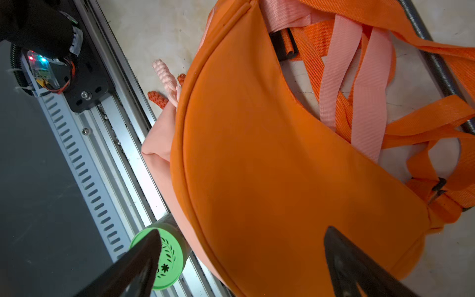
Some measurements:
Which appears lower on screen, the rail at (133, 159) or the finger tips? In the camera image, the finger tips appear lower than the rail at (133, 159).
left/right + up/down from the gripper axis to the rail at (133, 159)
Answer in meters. You'd move 0.159 m left and 0.039 m down.
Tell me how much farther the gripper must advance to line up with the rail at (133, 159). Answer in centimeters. Close to 15.1 cm.
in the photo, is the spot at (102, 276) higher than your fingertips No.
